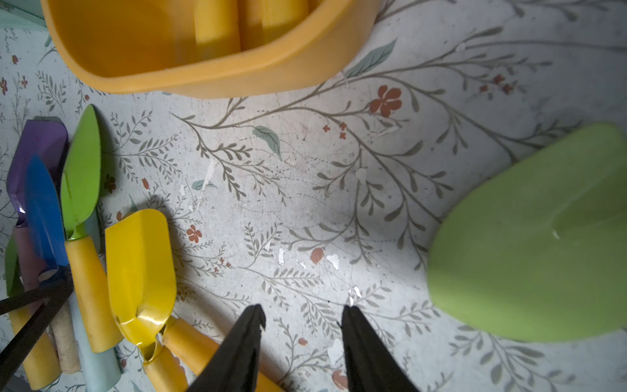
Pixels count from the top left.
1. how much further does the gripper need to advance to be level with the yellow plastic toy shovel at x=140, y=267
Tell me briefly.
Close to 5.9 cm.
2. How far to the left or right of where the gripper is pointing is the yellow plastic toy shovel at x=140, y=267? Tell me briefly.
12.2 cm left, more or less.
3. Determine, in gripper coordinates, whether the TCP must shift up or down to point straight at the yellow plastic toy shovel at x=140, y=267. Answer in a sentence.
It's down in the gripper's frame.
